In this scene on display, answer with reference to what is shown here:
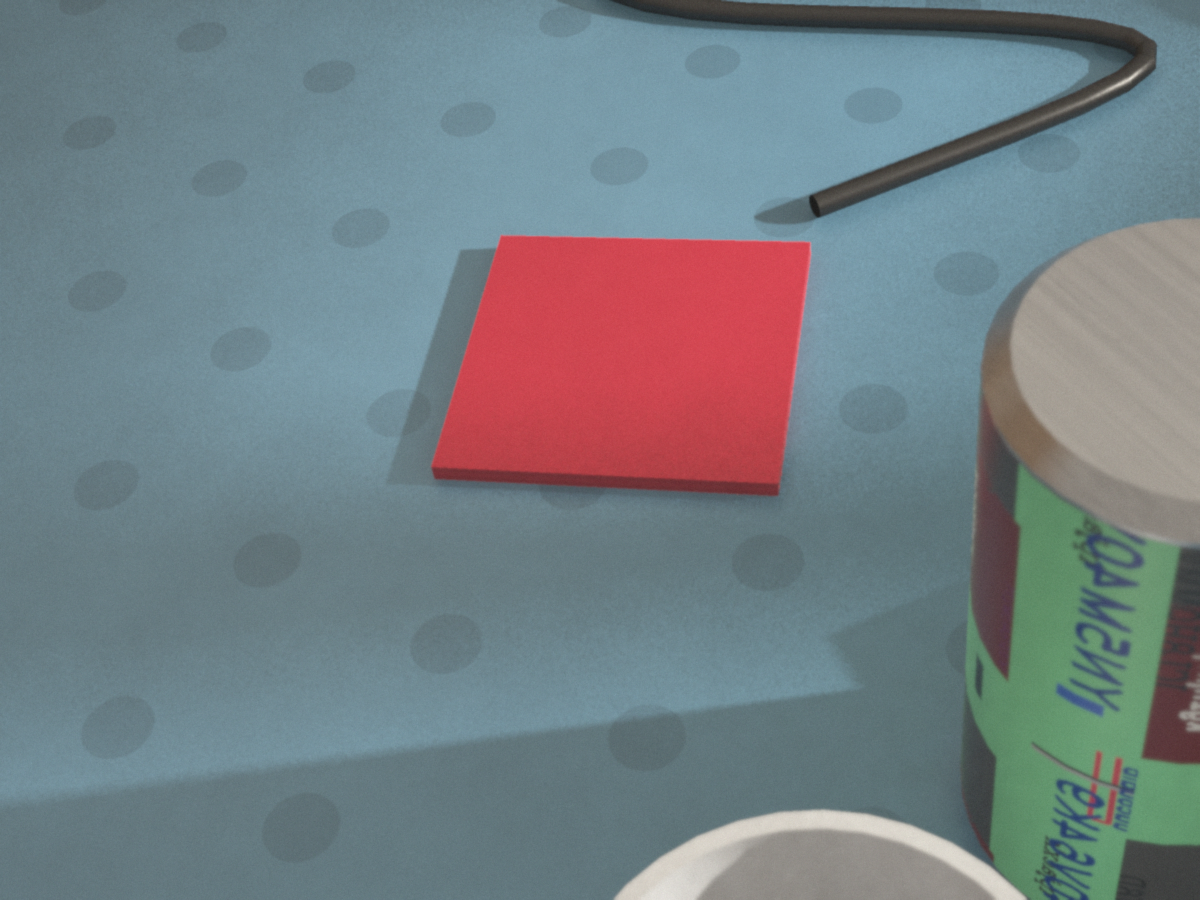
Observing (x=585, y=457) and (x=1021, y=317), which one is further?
(x=585, y=457)

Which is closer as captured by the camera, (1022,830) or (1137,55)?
(1022,830)

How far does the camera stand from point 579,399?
1.423ft

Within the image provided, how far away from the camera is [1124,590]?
0.840 feet

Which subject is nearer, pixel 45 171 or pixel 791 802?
pixel 791 802

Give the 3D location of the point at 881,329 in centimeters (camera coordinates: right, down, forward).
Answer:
(6.9, -3.0, 44.4)

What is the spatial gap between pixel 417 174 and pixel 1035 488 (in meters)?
0.286

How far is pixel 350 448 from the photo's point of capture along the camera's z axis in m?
0.438

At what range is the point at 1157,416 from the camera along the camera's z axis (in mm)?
254

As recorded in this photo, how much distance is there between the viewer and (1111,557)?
0.253m

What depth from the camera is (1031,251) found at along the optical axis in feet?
1.495

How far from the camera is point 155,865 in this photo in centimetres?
36.7

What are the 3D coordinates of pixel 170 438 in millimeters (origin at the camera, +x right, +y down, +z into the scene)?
(-106, -3, 448)

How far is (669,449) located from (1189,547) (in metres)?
0.187

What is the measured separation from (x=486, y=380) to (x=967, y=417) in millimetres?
115

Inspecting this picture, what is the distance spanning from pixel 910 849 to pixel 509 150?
0.295 meters

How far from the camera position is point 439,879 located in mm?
357
